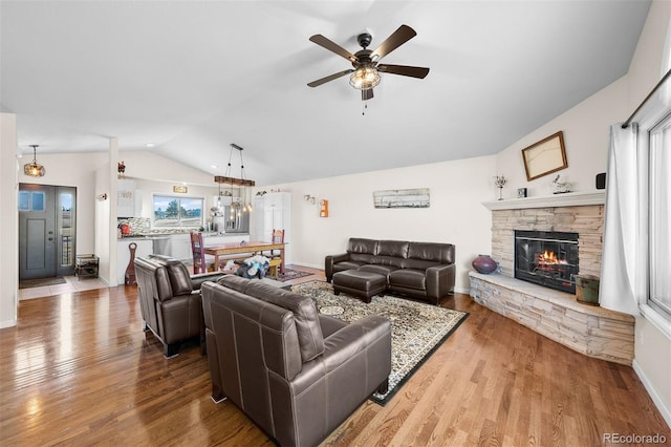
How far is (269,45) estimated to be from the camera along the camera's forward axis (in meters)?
2.70

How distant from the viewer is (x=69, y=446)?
1549mm

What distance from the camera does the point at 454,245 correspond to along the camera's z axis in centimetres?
483

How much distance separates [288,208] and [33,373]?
587cm

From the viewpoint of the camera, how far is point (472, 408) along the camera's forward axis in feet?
6.15

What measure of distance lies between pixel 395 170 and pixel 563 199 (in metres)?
3.05

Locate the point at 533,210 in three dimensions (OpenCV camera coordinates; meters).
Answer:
(2.77, -0.18, 3.70)

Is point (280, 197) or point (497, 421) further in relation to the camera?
point (280, 197)

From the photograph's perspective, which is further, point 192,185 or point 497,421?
point 192,185

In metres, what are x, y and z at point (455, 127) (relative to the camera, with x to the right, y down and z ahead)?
(1.80, -1.44, 3.97)

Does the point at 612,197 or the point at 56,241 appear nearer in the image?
the point at 612,197

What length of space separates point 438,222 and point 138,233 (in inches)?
303

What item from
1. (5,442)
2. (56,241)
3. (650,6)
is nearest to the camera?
(5,442)

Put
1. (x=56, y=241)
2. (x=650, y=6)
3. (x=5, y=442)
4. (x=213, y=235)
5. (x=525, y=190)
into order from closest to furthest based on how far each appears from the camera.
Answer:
(x=5, y=442) < (x=650, y=6) < (x=525, y=190) < (x=56, y=241) < (x=213, y=235)

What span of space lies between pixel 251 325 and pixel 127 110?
4.22 m

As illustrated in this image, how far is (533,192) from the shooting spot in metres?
3.77

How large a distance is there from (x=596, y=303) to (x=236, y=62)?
4599 mm

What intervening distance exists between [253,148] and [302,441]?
5.67m

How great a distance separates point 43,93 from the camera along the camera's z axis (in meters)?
3.00

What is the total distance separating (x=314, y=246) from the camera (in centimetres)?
730

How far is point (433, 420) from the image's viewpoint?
177cm

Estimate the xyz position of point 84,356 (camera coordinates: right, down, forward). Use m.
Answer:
(-2.45, 1.29, 2.58)

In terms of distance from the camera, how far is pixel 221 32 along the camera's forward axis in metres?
2.45
